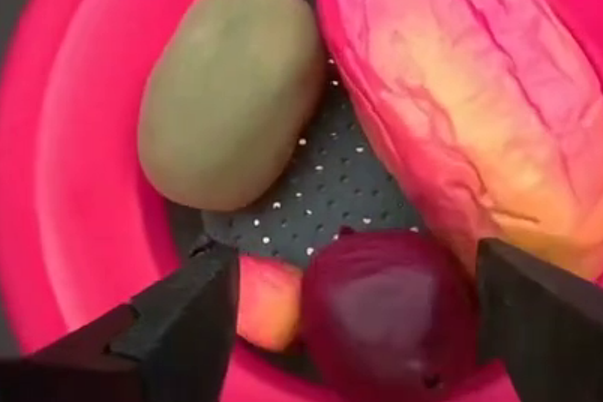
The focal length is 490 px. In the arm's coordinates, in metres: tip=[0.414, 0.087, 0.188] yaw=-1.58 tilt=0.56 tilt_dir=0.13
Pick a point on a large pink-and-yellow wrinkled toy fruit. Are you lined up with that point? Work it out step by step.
Large pink-and-yellow wrinkled toy fruit: pixel (473, 92)
Where the gripper would land: (356, 256)
Error right in the picture ≈ 0.028 m
Error up in the picture ≈ 0.036 m
Picture right, in the arm's axes = (cos(yaw), sin(yaw)) = (cos(-1.58), sin(-1.58)) = (-0.009, -1.000)
Picture up, in the arm's axes = (-sin(yaw), cos(yaw)) = (1.000, -0.009)
Move = error right * picture right + error up * picture up = 0.028 * (-0.009, -1.000) + 0.036 * (1.000, -0.009) = (0.036, -0.028) m
Goal = tip + move = (0.414, 0.087) + (0.036, -0.028) = (0.450, 0.059) m
Distance to move = sqrt(0.036^2 + (-0.028)^2) = 0.046 m
Lined up (within 0.02 m)? 0.046 >= 0.02, so no
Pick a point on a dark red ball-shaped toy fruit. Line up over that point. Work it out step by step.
Dark red ball-shaped toy fruit: pixel (386, 317)
Where the gripper would land: (356, 256)
Error right in the picture ≈ 0.007 m
Error up in the picture ≈ -0.013 m
Picture right, in the arm's axes = (cos(yaw), sin(yaw)) = (cos(-1.58), sin(-1.58)) = (-0.009, -1.000)
Picture up, in the arm's axes = (-sin(yaw), cos(yaw)) = (1.000, -0.009)
Move = error right * picture right + error up * picture up = 0.007 * (-0.009, -1.000) + (-0.013) * (1.000, -0.009) = (-0.013, -0.007) m
Goal = tip + move = (0.414, 0.087) + (-0.013, -0.007) = (0.401, 0.080) m
Distance to move = sqrt((-0.013)^2 + (-0.007)^2) = 0.015 m
Lined up before moving (within 0.02 m)? 0.015 < 0.02, so yes
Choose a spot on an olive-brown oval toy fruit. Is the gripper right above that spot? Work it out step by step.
Olive-brown oval toy fruit: pixel (228, 92)
Where the gripper would land: (356, 256)
Error right in the picture ≈ -0.032 m
Error up in the picture ≈ 0.044 m
Picture right, in the arm's axes = (cos(yaw), sin(yaw)) = (cos(-1.58), sin(-1.58)) = (-0.009, -1.000)
Picture up, in the arm's axes = (-sin(yaw), cos(yaw)) = (1.000, -0.009)
Move = error right * picture right + error up * picture up = -0.032 * (-0.009, -1.000) + 0.044 * (1.000, -0.009) = (0.044, 0.032) m
Goal = tip + move = (0.414, 0.087) + (0.044, 0.032) = (0.458, 0.119) m
Distance to move = sqrt(0.044^2 + 0.032^2) = 0.054 m
Lined up (within 0.02 m)? 0.054 >= 0.02, so no
